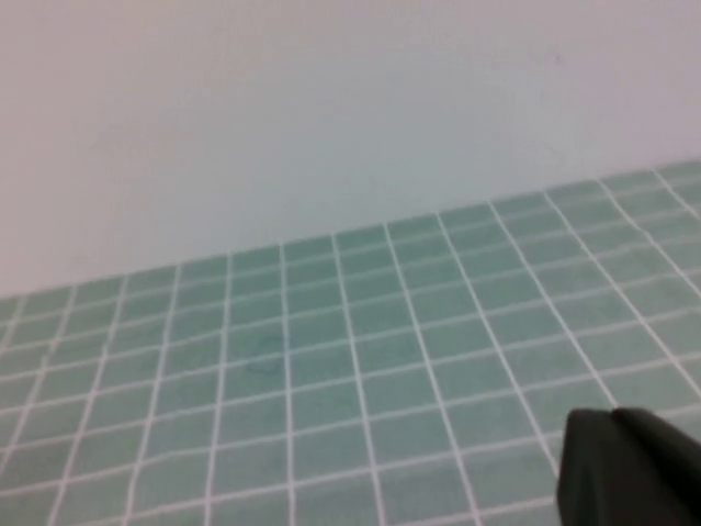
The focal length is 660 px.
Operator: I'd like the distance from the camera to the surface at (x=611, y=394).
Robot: The estimated depth of the surface at (x=611, y=394) from the camera is 41.4 cm.
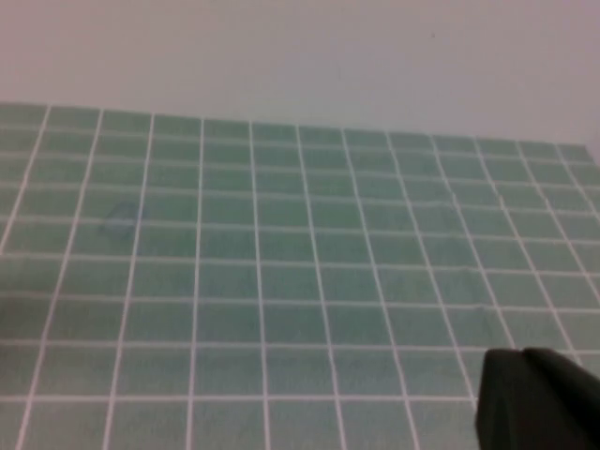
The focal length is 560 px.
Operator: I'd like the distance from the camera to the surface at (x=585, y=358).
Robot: The estimated depth of the surface at (x=585, y=358) from the camera is 45.6 cm.
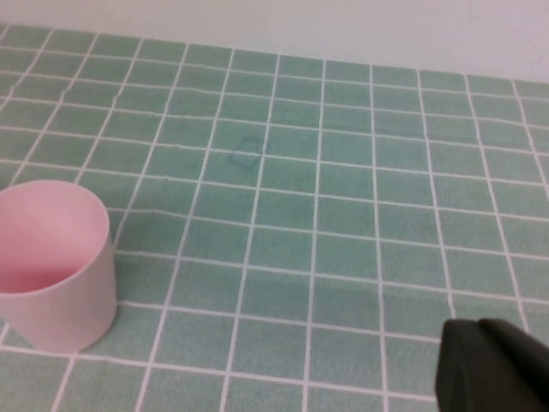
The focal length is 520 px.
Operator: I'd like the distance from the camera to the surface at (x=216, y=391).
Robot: The estimated depth of the surface at (x=216, y=391) from the camera is 32.8 cm.
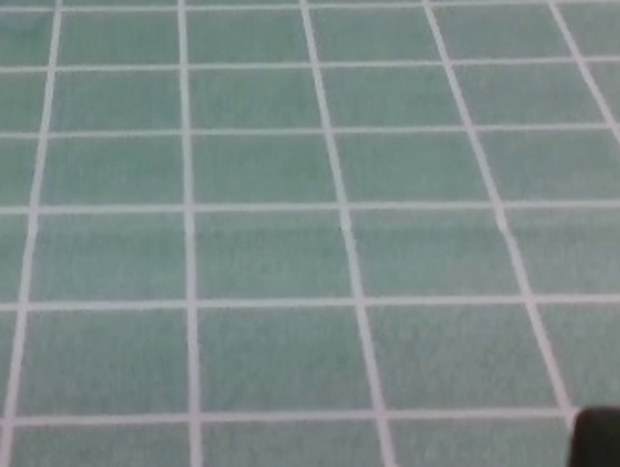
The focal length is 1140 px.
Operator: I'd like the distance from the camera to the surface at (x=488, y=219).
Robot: The estimated depth of the surface at (x=488, y=219) from the camera is 38.2 cm.
